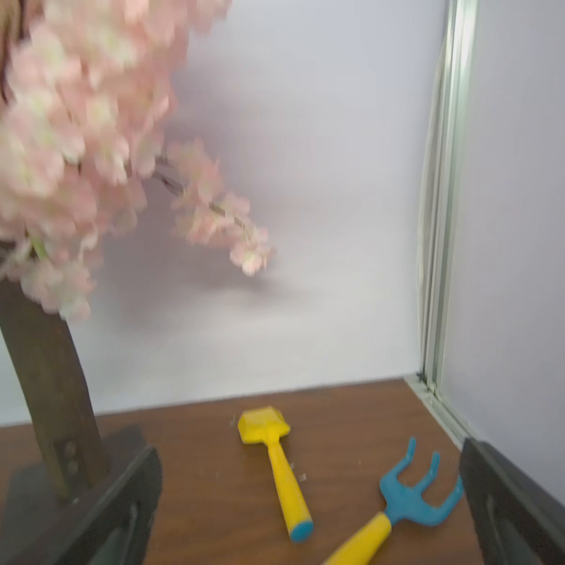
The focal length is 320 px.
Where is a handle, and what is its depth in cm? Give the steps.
Location: (296, 512)
Edges: (272, 441), (304, 539)
Apparent size = sqrt((304 - 272)^2 + (539 - 441)^2) = 103 px
True size ≈ 11.1 cm
Distance from the camera = focal length * true size / apparent size = 320 * 11.1 / 103 = 34.5 cm
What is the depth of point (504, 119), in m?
0.401
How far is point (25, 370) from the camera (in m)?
0.320
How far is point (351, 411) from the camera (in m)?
0.512
